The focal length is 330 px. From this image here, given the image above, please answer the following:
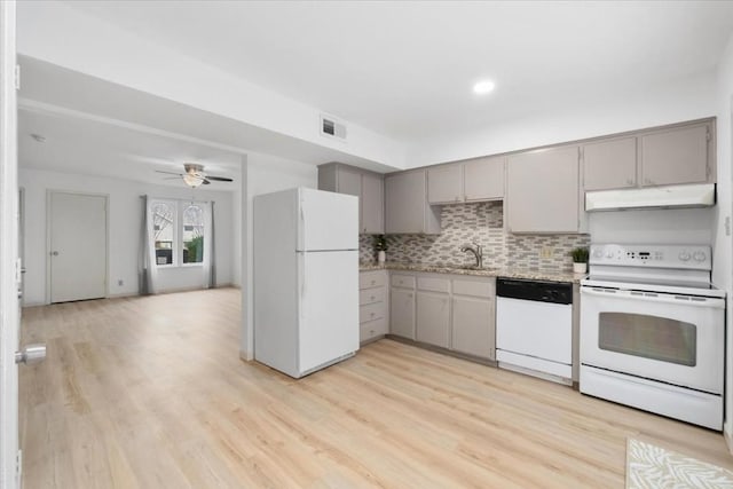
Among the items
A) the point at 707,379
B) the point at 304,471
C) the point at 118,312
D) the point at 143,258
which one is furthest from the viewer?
the point at 143,258

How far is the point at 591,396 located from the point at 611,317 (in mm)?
674

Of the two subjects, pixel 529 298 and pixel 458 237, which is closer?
pixel 529 298

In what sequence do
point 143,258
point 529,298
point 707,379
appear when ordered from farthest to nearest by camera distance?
point 143,258
point 529,298
point 707,379

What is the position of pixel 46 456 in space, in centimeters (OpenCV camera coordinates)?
(-188, 125, 196)

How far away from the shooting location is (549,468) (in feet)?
6.18

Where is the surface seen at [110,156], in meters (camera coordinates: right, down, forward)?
(-3.77, -1.30, 4.92)

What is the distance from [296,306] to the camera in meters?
3.04

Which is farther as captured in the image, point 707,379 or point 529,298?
point 529,298

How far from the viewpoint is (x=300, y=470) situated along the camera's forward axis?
1.88 meters

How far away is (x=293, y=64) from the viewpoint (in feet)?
7.93

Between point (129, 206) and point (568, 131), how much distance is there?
7880 millimetres

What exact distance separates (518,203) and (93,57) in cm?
352

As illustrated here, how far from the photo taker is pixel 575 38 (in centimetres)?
209

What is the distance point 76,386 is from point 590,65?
15.8 ft

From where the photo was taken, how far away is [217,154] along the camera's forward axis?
4355mm

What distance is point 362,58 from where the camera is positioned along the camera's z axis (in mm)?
2348

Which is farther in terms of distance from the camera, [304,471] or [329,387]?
[329,387]

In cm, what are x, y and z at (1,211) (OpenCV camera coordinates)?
(-62, -6, 57)

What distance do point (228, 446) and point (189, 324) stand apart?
3.30 meters

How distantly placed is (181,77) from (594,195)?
338cm

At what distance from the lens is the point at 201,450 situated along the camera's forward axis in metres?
2.03

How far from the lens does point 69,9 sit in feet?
6.05
